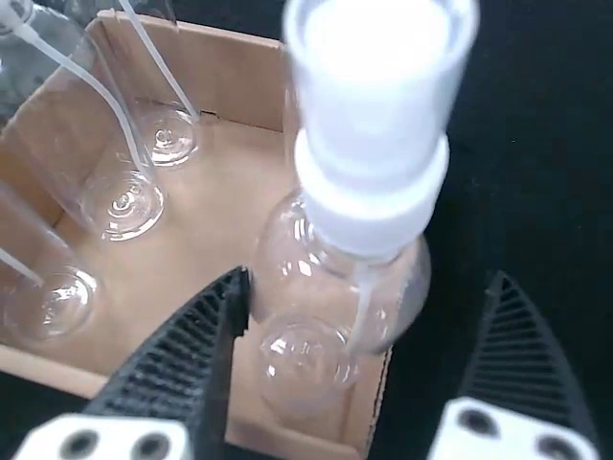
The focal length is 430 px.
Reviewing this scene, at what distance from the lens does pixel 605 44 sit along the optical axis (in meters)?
0.258

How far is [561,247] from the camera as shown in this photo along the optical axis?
0.637 ft

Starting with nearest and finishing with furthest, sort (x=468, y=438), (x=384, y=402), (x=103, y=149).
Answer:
(x=468, y=438) → (x=384, y=402) → (x=103, y=149)

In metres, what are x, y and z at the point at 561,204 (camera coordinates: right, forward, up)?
(0.123, 0.205, 0.009)

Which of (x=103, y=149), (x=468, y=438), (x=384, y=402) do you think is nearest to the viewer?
(x=468, y=438)

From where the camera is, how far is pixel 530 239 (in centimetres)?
19.6

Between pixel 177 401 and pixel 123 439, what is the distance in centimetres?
1.2

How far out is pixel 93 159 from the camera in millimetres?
211

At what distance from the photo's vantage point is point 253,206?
0.664ft

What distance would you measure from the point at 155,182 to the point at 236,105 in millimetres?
55

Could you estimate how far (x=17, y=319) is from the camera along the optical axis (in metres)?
0.178

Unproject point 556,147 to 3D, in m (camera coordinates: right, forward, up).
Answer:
(0.130, 0.222, 0.039)

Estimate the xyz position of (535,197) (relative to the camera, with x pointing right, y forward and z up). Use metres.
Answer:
(0.111, 0.207, 0.013)

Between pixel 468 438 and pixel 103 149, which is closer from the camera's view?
pixel 468 438

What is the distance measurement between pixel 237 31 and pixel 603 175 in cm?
22.1

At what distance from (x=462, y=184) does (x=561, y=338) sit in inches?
3.12

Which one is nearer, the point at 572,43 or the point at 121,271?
the point at 121,271

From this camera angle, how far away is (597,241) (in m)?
0.196

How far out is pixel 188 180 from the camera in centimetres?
21.0

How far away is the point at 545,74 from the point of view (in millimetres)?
247

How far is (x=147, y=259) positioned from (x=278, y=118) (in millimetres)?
92

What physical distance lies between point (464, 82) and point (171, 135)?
16.2 centimetres

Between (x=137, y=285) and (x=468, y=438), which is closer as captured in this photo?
(x=468, y=438)
